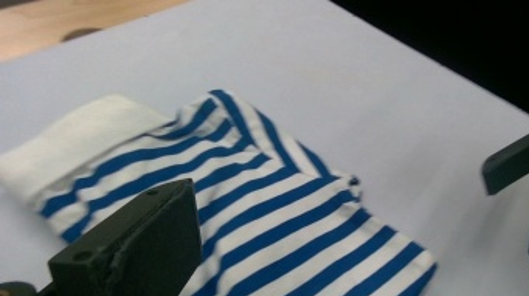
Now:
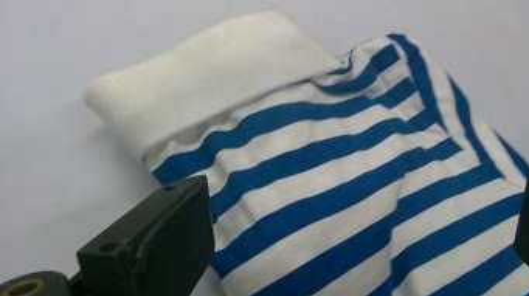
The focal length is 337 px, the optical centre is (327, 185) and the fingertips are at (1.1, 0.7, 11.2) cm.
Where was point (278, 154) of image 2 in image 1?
[120, 185]
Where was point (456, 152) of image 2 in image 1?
[265, 161]
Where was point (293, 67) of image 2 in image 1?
[130, 128]
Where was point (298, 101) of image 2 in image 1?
[136, 149]
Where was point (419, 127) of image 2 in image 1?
[239, 150]
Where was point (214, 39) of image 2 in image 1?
[69, 121]
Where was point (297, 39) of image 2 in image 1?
[132, 110]
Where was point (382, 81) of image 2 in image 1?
[209, 123]
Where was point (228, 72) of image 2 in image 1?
[82, 140]
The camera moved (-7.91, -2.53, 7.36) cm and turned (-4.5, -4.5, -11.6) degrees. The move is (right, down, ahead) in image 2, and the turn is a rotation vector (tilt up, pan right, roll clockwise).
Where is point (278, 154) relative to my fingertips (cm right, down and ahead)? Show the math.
In image 1: (120, 185)
Lens distortion: small
Without the rotation = (120, 185) rotated by (4.5, 4.5, 11.6) degrees = (160, 122)
Parallax in x = 160 − 278 = -118 px
Pixels from centre = 160 − 327 = -167 px
Depth = (focal length × move right − pixels from centre × move ahead) / parallax = (337 × (-7.91) − (-167) × 7.36) / (-118) = (-2665.67 − (-1229.12)) / (-118) = -1436.55 / (-118) = 12.2 cm
Right of the camera = (x − centre x) × depth / focal length = (278 − 327) × 12.2 / 337 = -1.8 cm
Down from the camera = (y − centre y) × depth / focal length = (154 − 185) × 12.2 / 337 = -1.1 cm
From the fingertips = (right, down, depth) − fingertips = (-1.8, -1.1, 12.2) − (1.1, 0.7, 11.2) = (-2.9, -1.8, 1.0) cm
Would the fingertips close on that exact spot? maybe
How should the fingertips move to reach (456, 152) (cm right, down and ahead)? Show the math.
In image 1: (265, 161)
Lens distortion: small
Without the rotation = (265, 161) rotated by (4.5, 4.5, 11.6) degrees = (300, 125)
Parallax in x = 300 − 456 = -156 px
Pixels from centre = 300 − 327 = -27 px
Depth = (focal length × move right − pixels from centre × move ahead) / parallax = (337 × (-7.91) − (-27) × 7.36) / (-156) = (-2665.67 − (-198.72)) / (-156) = -2466.95 / (-156) = 15.8 cm
Right of the camera = (x − centre x) × depth / focal length = (456 − 327) × 15.8 / 337 = 6.0 cm
Down from the camera = (y − centre y) × depth / focal length = (152 − 185) × 15.8 / 337 = -1.5 cm
From the fingertips = (right, down, depth) − fingertips = (6.0, -1.5, 15.8) − (1.1, 0.7, 11.2) = (4.9, -2.2, 4.6) cm
Would the fingertips close on that exact spot? no
